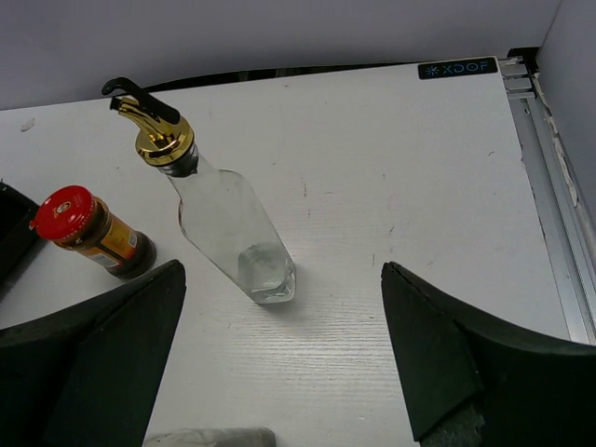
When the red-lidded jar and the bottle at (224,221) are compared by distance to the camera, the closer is the bottle.
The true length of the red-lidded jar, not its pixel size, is 14.5 centimetres.
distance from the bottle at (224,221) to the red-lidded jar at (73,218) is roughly 20.3 centimetres
